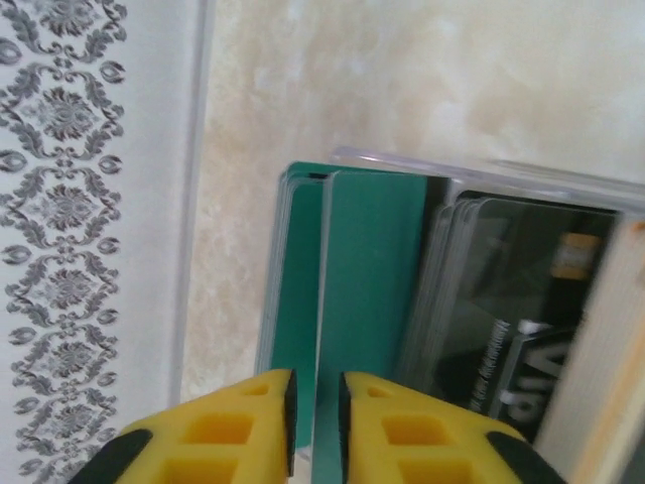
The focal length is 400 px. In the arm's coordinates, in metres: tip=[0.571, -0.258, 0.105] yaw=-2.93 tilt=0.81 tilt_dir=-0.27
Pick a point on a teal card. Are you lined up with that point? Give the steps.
Teal card: pixel (368, 272)
Spot straight below the gripper: (323, 387)
Offset right in the image ≈ 0.006 m
Offset up in the image ≈ 0.027 m
Image right, in the arm's axes = (cos(yaw), sin(yaw)) = (cos(-2.93), sin(-2.93)) = (-0.978, -0.210)
Image up, in the arm's axes = (-sin(yaw), cos(yaw)) = (0.210, -0.978)
Move = offset right × image right + offset up × image up = 0.006 × (-0.978, -0.210) + 0.027 × (0.210, -0.978) = (0.000, -0.028) m
Target = tip + move = (0.571, -0.258) + (0.000, -0.028) = (0.571, -0.286) m
Distance to move = √(0.000² + (-0.028)²) = 0.028 m
Lined up (within 0.02 m)? 0.028 ≥ 0.02, so no
